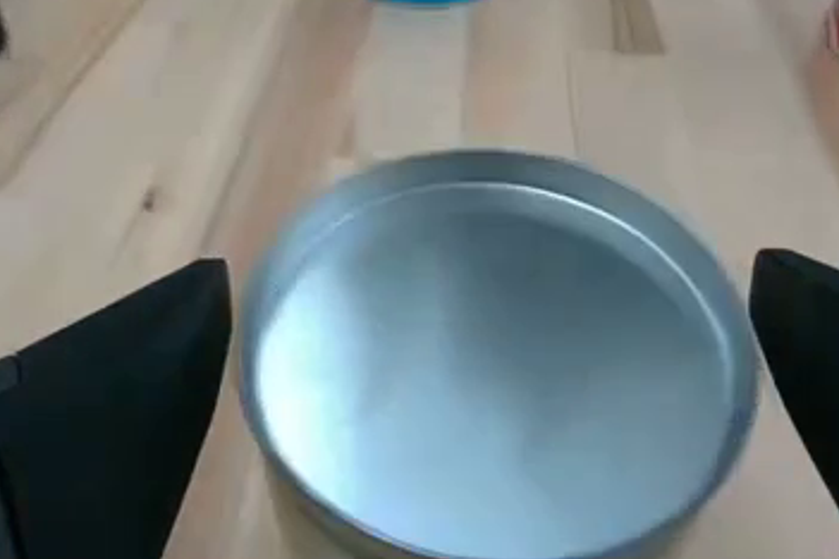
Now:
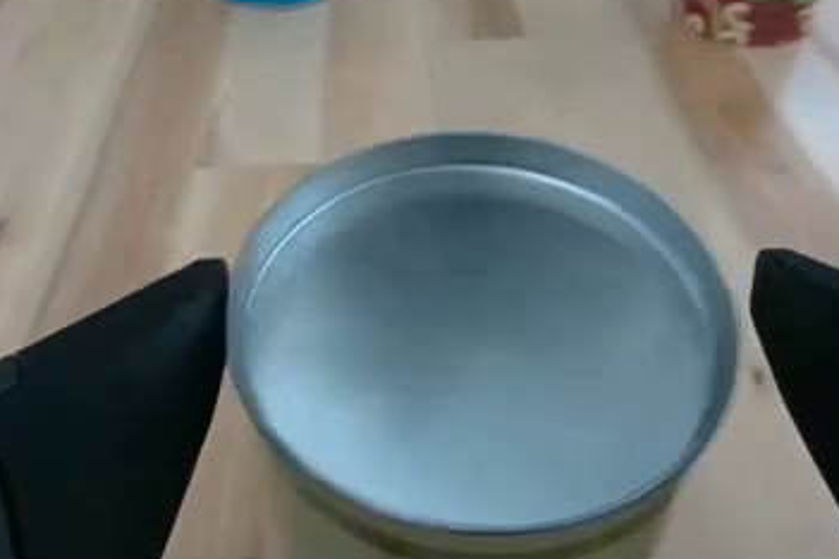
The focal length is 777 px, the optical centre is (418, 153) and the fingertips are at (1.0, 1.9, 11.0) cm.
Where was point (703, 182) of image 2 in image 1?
out of view
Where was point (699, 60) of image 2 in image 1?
out of view
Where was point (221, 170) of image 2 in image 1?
[355, 162]
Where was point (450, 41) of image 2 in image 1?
[590, 54]
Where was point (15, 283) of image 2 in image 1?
[163, 249]
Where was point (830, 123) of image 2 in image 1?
out of view
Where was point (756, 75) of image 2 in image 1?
out of view
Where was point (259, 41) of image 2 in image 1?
[400, 39]
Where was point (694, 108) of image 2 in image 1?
out of view
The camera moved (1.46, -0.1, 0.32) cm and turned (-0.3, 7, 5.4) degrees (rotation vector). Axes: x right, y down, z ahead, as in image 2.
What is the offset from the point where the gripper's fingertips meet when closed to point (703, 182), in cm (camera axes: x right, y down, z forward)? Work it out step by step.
Match in image 1: out of view, so can't triangulate
Estimated depth ≈ 27.0 cm
Right of the camera = (x - centre x) × depth / focal length = (703 - 418) × 27.0 / 777 = 9.9 cm
Down from the camera = (y - centre y) × depth / focal length = (182 - 153) × 27.0 / 777 = 1.0 cm
Offset = (right, down, depth) - fingertips = (9.9, 1.0, 27.0) - (1.0, 1.9, 11.0) = (8.9, -0.9, 16.0) cm
Between the fingers? no
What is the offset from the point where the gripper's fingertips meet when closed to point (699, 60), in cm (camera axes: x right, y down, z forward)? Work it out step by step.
Match in image 1: out of view, so can't triangulate
Estimated depth ≈ 33.1 cm
Right of the camera = (x - centre x) × depth / focal length = (699 - 418) × 33.1 / 777 = 12.0 cm
Down from the camera = (y - centre y) × depth / focal length = (60 - 153) × 33.1 / 777 = -4.0 cm
Offset = (right, down, depth) - fingertips = (12.0, -4.0, 33.1) - (1.0, 1.9, 11.0) = (11.0, -5.9, 22.1) cm
Between the fingers? no
